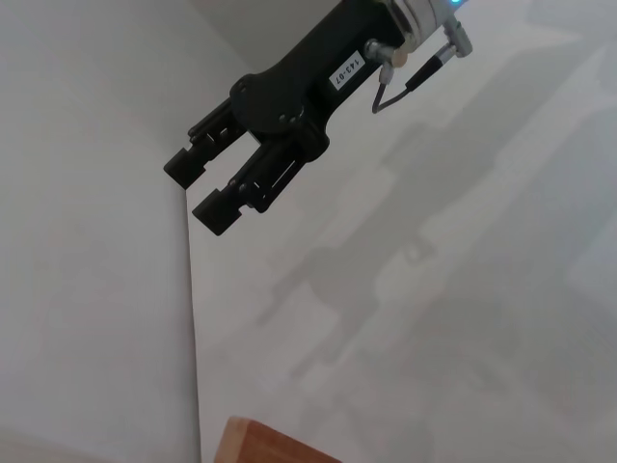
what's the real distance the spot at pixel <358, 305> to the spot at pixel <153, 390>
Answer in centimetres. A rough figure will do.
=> About 18 centimetres.
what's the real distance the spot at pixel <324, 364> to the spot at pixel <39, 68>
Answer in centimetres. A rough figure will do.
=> About 37 centimetres.
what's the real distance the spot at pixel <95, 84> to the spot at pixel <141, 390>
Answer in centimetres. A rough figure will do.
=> About 32 centimetres.
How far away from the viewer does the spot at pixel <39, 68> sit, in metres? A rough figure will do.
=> Depth: 0.53 metres.
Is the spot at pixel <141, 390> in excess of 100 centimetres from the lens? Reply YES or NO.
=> NO
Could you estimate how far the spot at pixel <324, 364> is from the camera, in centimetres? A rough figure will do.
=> It's about 39 centimetres away.
